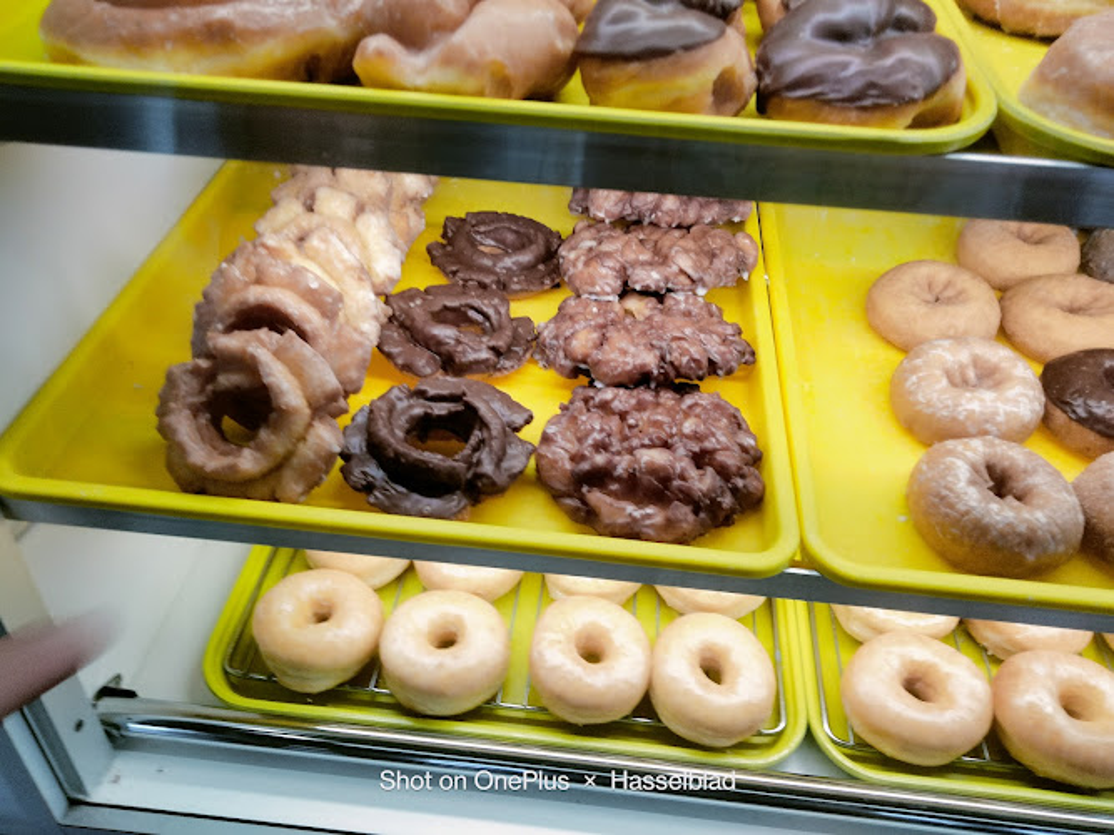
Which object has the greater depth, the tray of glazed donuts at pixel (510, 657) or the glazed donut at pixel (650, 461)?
The farther one is the tray of glazed donuts.
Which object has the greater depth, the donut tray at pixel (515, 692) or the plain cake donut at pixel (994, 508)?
The farther one is the donut tray.
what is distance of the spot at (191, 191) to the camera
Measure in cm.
Depth: 84.3cm.
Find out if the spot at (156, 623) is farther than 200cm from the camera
No
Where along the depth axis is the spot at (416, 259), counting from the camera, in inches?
Somewhere near 35.2in.
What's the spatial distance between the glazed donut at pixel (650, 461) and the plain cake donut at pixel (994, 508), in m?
Looks like 0.185m.
